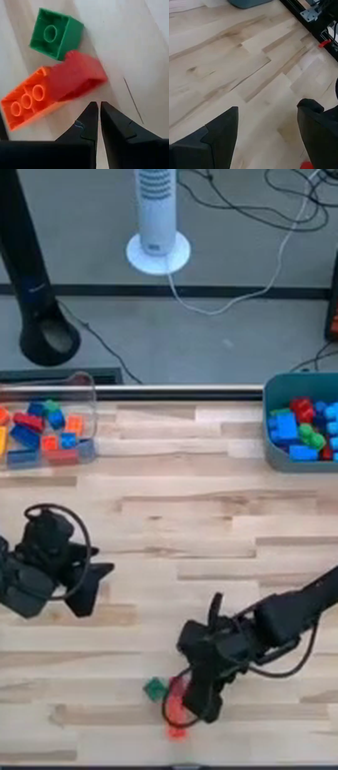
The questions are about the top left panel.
the green block at (55, 34) est. width (inches) ... 1.5
proximity winner the red block at (77, 75) vs the orange block at (27, 100) ... red block
